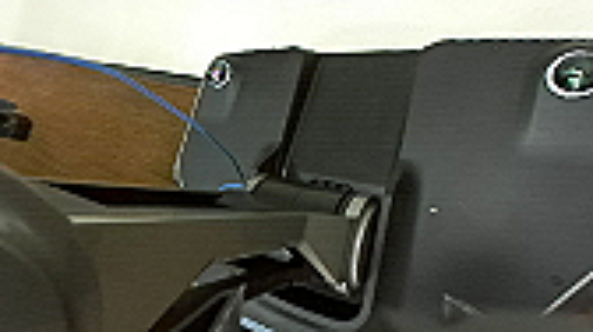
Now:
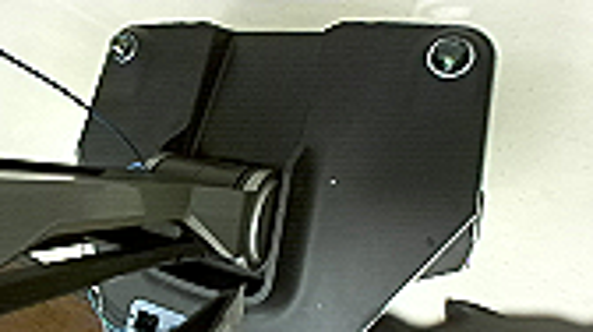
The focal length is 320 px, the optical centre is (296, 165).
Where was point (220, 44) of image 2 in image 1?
[308, 66]
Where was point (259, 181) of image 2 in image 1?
[361, 205]
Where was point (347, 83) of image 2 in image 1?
[449, 104]
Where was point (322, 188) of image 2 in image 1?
[422, 216]
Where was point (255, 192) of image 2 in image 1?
[358, 217]
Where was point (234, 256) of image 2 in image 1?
[337, 281]
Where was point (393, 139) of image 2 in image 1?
[504, 165]
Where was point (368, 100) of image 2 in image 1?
[474, 122]
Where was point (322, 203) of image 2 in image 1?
[423, 231]
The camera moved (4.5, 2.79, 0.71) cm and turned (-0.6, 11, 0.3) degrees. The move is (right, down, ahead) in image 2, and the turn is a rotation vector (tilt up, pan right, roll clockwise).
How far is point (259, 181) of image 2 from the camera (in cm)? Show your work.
Same point in image 1: (361, 205)
Lens distortion: small
With the camera's turn undone = (361, 205) rotated by (0.6, -11, -0.3) degrees = (299, 201)
Parallax in x = 299 − 259 = 40 px
Pixels from centre = 299 − 296 = 3 px
Depth = (focal length × move right − pixels from centre × move ahead) ÷ parallax = (320 × 4.5 − 3 × 0.71) ÷ 40 = (1440 − 2.13) ÷ 40 = 1437.87 ÷ 40 = 35.9 cm
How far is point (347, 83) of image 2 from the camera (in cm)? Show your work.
Same point in image 1: (449, 104)
Lens distortion: small
With the camera's turn undone = (449, 104) rotated by (0.6, -11, -0.3) degrees = (379, 104)
Parallax in x = 379 − 347 = 32 px
Pixels from centre = 379 − 296 = 83 px
Depth = (focal length × move right − pixels from centre × move ahead) ÷ parallax = (320 × 4.5 − 83 × 0.71) ÷ 32 = (1440 − 58.93) ÷ 32 = 1381.07 ÷ 32 = 43.2 cm
